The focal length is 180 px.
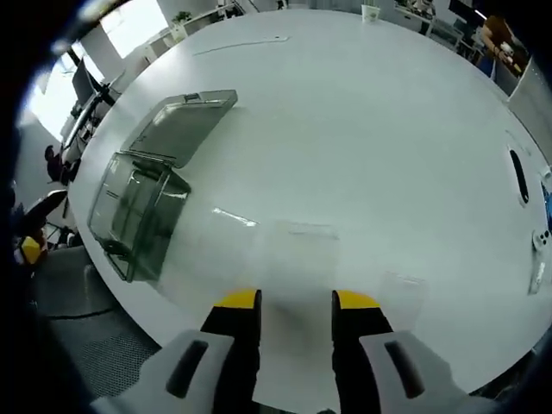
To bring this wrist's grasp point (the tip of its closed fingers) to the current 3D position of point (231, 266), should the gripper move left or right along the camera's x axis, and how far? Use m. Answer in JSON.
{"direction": "left", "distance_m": 0.062}

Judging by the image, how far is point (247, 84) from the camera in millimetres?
221

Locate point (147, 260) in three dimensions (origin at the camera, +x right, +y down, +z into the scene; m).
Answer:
(-0.135, 0.047, 0.126)

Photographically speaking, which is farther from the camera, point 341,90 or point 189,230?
point 341,90

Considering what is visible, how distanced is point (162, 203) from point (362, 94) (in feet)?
0.864

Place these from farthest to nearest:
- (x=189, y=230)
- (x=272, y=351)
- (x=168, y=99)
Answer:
(x=168, y=99), (x=189, y=230), (x=272, y=351)

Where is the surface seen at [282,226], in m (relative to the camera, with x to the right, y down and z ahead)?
(-0.007, 0.013, 0.150)

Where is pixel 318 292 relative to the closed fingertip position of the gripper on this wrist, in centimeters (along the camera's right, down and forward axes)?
(1.0, 0.9, 0.3)

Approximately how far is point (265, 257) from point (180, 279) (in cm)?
9.2

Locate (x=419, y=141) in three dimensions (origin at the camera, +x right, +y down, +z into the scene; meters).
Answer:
(0.150, -0.080, 0.162)

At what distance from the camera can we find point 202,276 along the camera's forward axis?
0.144 m

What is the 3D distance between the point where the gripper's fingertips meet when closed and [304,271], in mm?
12

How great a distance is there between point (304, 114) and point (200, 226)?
0.163 metres

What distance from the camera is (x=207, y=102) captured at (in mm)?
189

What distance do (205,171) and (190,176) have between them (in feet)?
0.070

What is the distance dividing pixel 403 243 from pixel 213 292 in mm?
171

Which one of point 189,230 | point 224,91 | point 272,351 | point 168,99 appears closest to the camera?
point 272,351

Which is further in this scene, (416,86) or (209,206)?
(416,86)

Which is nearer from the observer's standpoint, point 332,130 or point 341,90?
point 332,130

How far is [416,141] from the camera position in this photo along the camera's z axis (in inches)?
6.41

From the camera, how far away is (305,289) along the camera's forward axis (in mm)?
133

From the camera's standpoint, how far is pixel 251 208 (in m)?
0.158

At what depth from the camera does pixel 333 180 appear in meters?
0.158

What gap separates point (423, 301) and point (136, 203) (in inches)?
13.50

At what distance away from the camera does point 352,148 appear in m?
0.166

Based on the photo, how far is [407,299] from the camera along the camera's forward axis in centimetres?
11.8

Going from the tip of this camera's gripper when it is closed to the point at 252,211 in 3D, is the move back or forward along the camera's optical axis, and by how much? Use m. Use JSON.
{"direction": "forward", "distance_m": 0.029}
